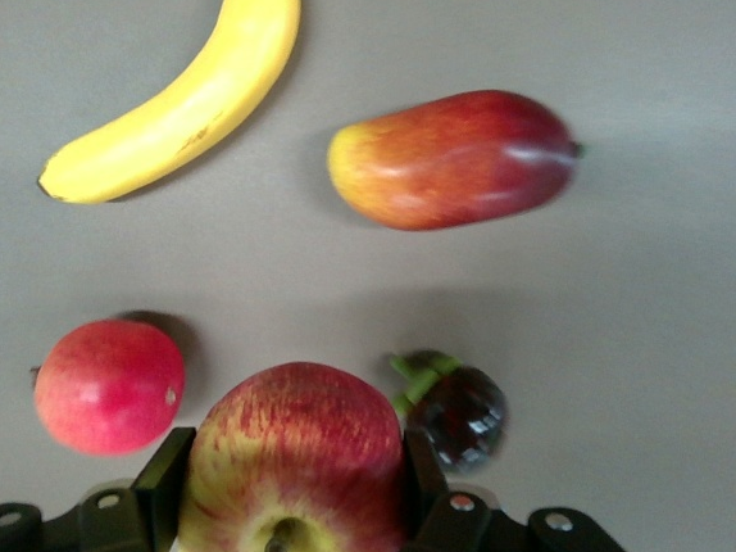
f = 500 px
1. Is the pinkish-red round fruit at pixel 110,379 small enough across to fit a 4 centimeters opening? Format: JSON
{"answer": false}
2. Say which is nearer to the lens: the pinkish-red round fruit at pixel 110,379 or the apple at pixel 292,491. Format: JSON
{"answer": "apple"}
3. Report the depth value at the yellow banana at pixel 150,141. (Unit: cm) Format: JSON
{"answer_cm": 25.5}
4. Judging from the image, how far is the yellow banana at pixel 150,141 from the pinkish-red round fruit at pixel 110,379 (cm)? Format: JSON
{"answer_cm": 12.4}
